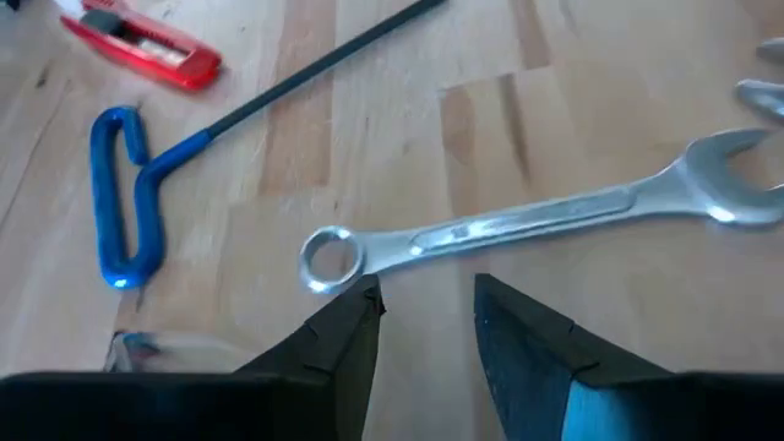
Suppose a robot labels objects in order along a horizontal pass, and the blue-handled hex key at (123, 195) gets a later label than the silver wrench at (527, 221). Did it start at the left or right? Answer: right
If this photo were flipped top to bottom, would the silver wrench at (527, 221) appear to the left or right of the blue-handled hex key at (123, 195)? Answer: right
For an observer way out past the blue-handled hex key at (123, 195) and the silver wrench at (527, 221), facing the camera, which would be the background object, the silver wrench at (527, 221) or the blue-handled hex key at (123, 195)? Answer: the silver wrench
